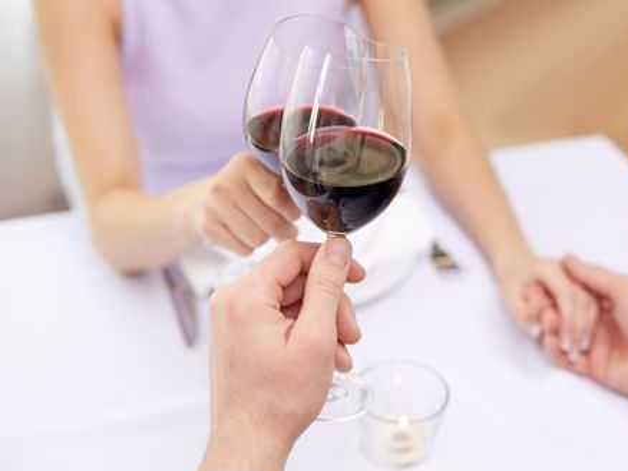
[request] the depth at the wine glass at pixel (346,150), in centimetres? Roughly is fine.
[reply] Approximately 66 centimetres.
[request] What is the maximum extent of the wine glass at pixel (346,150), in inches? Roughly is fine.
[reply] Approximately 8 inches.
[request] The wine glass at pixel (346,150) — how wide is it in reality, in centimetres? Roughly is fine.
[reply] Approximately 7 centimetres.
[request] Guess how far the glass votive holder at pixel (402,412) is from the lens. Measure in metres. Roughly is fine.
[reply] Approximately 0.76 metres.
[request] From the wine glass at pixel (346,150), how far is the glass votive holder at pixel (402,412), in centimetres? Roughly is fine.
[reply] Approximately 18 centimetres.
